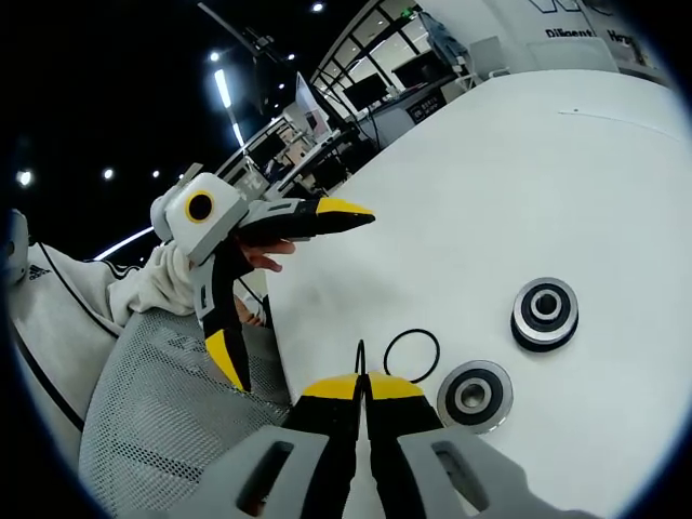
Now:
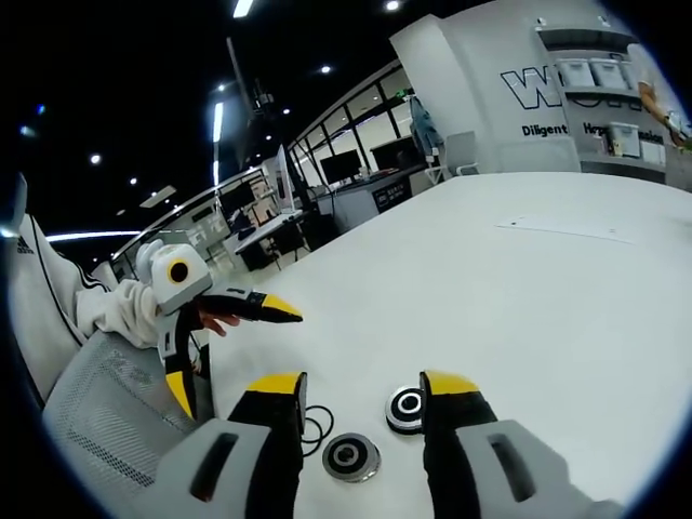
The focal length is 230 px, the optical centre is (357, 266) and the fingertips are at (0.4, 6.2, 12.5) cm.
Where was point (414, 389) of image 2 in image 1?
[548, 285]
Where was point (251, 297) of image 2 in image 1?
[300, 207]
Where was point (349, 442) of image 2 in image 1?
[476, 376]
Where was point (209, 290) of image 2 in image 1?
[246, 218]
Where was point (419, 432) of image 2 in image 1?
[563, 344]
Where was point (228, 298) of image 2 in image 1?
[272, 219]
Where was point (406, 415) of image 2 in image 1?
[544, 323]
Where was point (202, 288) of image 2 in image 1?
[237, 218]
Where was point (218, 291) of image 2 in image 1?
[258, 215]
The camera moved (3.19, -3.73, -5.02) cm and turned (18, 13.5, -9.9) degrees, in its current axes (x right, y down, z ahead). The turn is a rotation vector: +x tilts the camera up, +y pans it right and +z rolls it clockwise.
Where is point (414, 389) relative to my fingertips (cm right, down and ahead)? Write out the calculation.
In image 1: (548, 285)
Lens distortion: too large to triangulate
Estimated depth ~ 16.0 cm
Right of the camera ~ 4.6 cm
Down from the camera ~ 9.8 cm
Offset = (right, down, depth) - fingertips = (4.6, 9.8, 16.0) - (0.4, 6.2, 12.5) = (4.2, 3.6, 3.5) cm
Would the fingertips close on that exact spot? no
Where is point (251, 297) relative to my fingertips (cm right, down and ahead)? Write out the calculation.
In image 1: (300, 207)
Lens distortion: too large to triangulate
Estimated depth ~ 23.8 cm
Right of the camera ~ -11.9 cm
Down from the camera ~ 3.6 cm
Offset = (right, down, depth) - fingertips = (-11.9, 3.6, 23.8) - (0.4, 6.2, 12.5) = (-12.3, -2.6, 11.3) cm
Would the fingertips close on that exact spot? no
